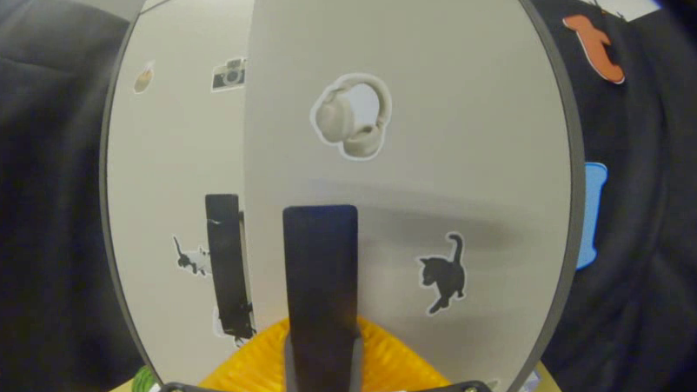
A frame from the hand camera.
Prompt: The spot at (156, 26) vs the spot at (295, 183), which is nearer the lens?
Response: the spot at (295, 183)

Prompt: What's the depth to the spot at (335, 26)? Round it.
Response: around 14 cm

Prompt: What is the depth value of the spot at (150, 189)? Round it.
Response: around 25 cm

